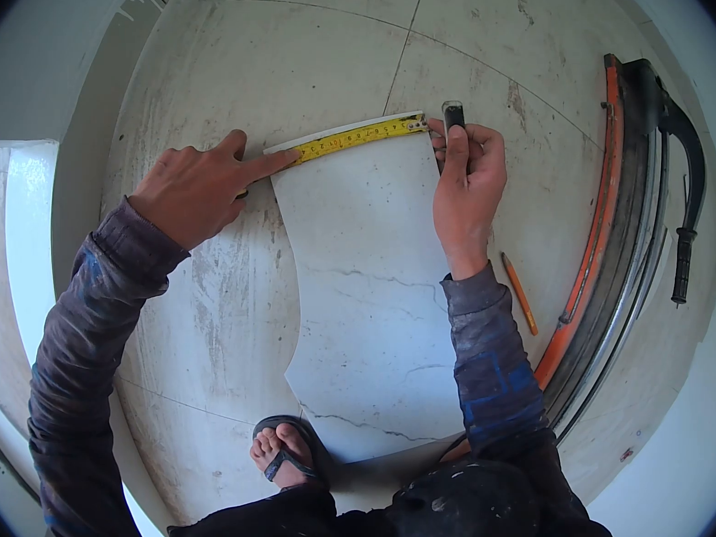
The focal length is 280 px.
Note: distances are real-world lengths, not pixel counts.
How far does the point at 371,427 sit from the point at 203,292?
1.027 ft

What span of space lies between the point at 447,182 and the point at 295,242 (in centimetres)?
16.8

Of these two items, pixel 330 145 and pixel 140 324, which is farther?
pixel 140 324

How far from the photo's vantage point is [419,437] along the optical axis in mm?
403

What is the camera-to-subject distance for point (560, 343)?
1.255ft

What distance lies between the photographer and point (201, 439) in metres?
0.376

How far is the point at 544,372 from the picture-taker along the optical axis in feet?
1.311

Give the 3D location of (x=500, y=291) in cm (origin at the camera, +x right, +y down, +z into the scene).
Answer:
(13.9, 2.2, 25.0)

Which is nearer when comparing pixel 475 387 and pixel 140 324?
pixel 475 387

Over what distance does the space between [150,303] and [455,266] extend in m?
0.379

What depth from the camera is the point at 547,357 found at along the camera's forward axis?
39.8 cm

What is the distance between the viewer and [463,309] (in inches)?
10.37

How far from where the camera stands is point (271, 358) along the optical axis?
34.6 centimetres

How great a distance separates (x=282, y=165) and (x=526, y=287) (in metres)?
0.366

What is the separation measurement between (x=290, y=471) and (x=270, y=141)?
461 millimetres

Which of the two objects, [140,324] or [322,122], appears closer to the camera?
[322,122]

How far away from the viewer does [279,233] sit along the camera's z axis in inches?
12.00

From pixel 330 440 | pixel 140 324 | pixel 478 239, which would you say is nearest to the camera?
pixel 478 239

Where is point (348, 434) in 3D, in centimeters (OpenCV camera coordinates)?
(-1.5, 26.0, 38.9)

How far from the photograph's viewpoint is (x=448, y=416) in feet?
1.287

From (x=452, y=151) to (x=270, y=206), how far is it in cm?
19.7

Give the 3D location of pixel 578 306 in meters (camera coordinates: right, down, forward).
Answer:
(0.367, 0.063, 0.360)

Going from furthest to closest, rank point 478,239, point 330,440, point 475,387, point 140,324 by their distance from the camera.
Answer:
1. point 330,440
2. point 140,324
3. point 475,387
4. point 478,239
